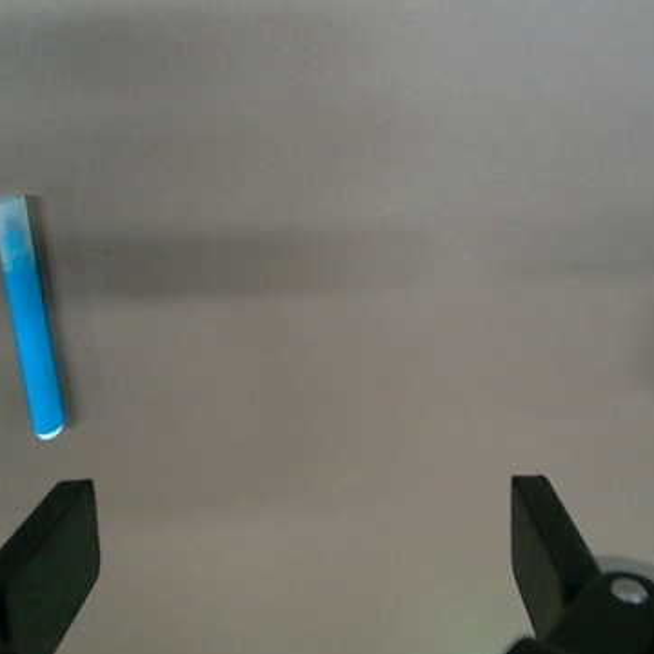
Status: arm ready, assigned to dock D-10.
[request] Which way must you shift to be aligned with the blue marker at (29, 315): left or right?
[reply] I'd say left.
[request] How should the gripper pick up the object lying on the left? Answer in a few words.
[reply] Grip gently across its middle
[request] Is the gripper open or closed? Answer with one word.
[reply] Open
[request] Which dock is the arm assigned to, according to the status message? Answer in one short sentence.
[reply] The arm is assigned to dock D-10.
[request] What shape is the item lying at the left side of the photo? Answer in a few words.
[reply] Long, thin stick shape
